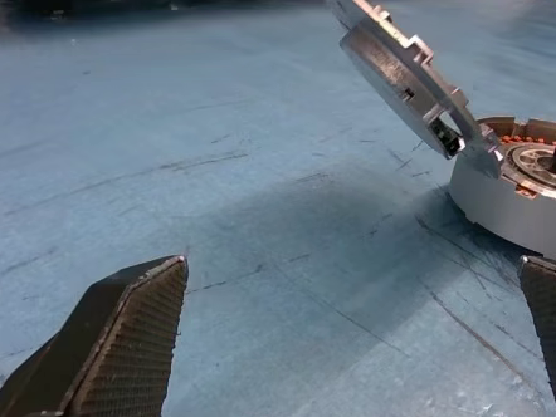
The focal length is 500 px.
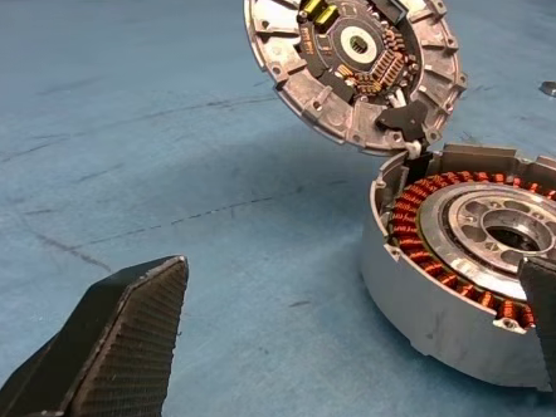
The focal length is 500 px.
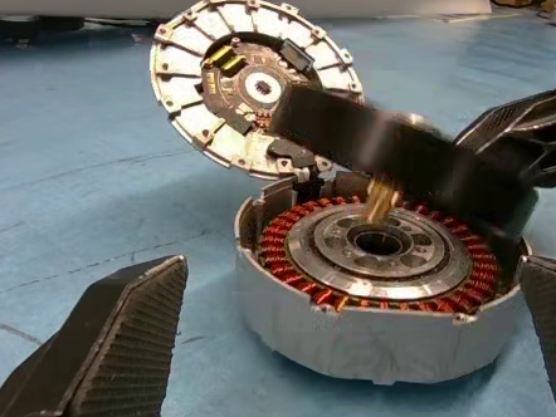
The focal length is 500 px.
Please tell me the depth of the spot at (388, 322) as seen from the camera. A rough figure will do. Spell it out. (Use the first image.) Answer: sixteen centimetres
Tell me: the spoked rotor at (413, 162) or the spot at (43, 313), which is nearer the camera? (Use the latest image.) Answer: the spoked rotor at (413, 162)
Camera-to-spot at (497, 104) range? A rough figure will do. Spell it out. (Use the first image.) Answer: thirty-five centimetres
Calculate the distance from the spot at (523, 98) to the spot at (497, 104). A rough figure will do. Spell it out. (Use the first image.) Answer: three centimetres
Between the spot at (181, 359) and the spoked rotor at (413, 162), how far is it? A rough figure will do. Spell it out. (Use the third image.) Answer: nine centimetres
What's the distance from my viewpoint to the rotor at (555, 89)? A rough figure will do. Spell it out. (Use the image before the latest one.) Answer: thirty-two centimetres
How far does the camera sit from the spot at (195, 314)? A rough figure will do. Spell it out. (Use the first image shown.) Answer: sixteen centimetres
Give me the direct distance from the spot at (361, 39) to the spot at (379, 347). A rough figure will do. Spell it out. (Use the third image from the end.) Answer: ten centimetres
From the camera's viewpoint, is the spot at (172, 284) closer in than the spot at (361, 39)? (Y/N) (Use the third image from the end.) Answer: Y
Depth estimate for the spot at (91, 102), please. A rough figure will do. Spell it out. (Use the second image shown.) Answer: twenty-five centimetres
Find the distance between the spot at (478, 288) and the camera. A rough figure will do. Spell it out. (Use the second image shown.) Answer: thirteen centimetres
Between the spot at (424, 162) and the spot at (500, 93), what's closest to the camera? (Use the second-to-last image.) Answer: the spot at (424, 162)
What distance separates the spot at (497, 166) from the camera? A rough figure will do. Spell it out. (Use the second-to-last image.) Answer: eighteen centimetres
